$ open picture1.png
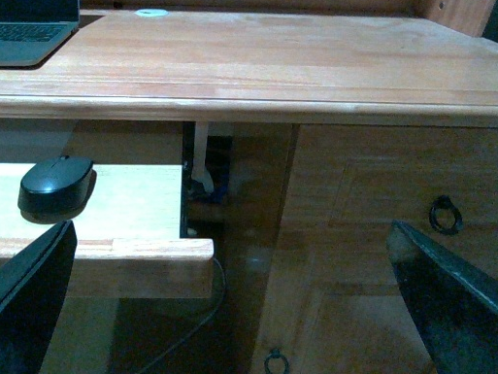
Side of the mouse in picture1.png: left.
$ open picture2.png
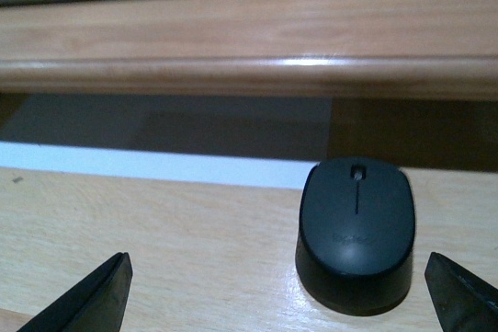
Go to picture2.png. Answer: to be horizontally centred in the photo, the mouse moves left.
